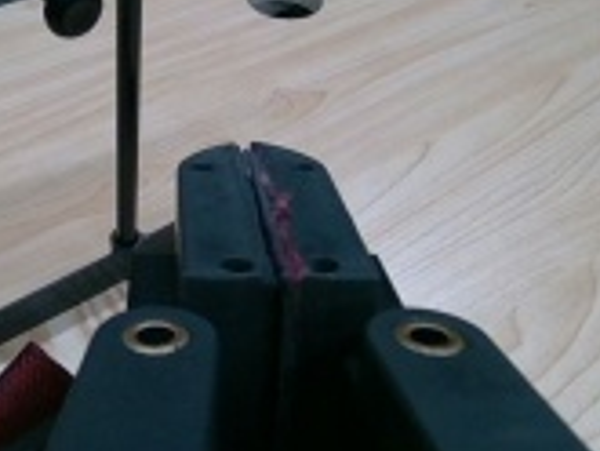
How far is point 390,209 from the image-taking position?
0.388 m

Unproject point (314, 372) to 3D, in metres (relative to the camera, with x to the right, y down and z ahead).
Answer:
(0.001, 0.015, 0.084)

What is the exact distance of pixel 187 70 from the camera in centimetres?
44.0

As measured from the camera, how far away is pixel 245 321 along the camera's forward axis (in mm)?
83

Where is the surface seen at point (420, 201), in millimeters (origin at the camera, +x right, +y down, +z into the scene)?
(56, -12, 395)

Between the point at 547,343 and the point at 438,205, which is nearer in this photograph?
the point at 547,343

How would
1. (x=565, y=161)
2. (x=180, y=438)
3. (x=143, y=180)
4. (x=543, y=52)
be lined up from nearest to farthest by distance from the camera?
(x=180, y=438)
(x=143, y=180)
(x=565, y=161)
(x=543, y=52)

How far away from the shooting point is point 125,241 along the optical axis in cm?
31.0

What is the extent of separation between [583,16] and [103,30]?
12.09 inches

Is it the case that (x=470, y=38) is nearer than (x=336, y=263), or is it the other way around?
(x=336, y=263)

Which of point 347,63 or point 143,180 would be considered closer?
point 143,180

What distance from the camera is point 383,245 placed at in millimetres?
371

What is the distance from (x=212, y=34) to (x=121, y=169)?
0.212 meters

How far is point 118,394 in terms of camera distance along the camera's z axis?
6.4cm

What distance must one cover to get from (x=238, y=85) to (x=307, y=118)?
4.4 centimetres

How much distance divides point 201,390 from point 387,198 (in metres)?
0.332

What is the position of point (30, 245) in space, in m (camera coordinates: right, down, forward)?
(-0.120, 0.009, 0.339)

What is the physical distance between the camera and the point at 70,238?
1.136ft

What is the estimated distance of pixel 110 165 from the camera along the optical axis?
381mm

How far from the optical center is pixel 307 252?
3.39 inches

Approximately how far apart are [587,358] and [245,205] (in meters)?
0.282

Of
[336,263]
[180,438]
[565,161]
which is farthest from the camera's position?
[565,161]

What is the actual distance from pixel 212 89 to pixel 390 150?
0.333 ft
